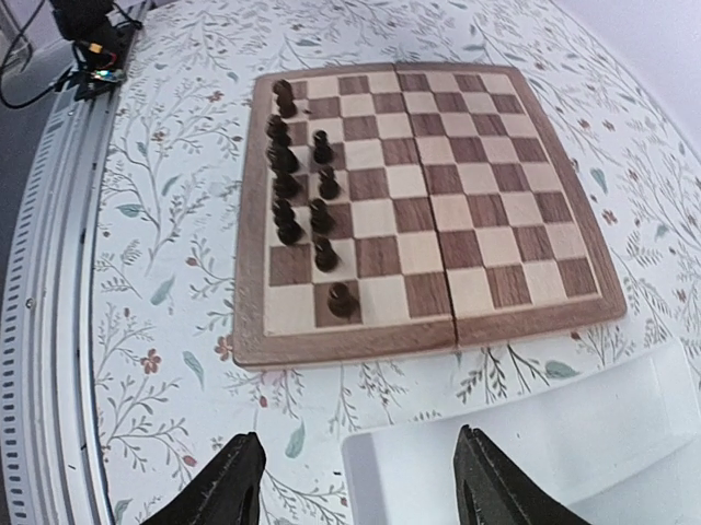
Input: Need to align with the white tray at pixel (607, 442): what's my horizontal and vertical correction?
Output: 7.4 in right; 4.8 in down
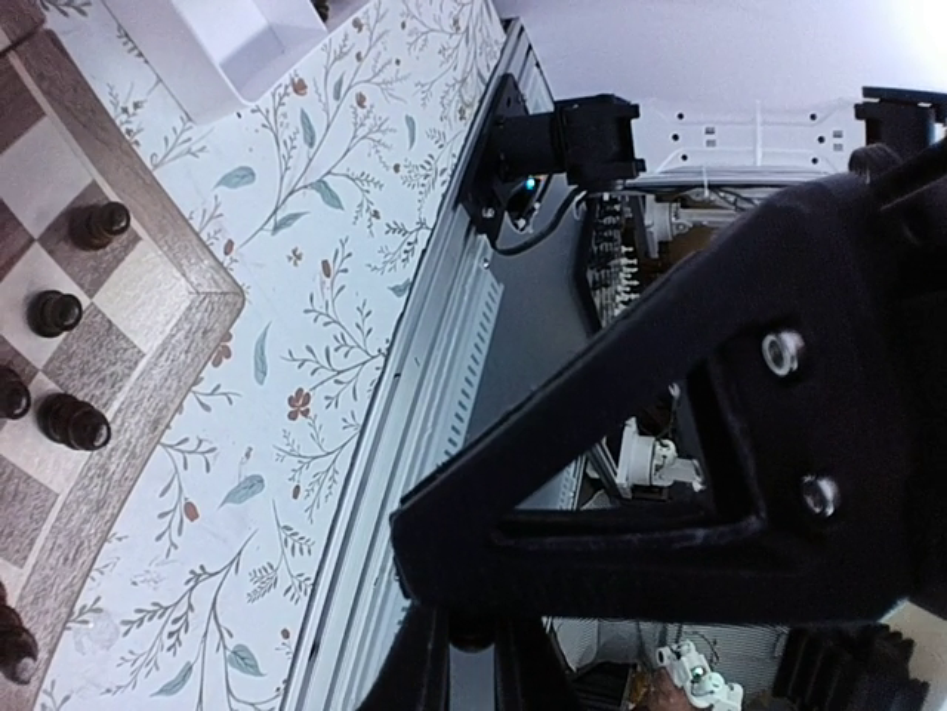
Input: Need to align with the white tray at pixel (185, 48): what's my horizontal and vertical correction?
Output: 4.5 in left; 5.1 in up
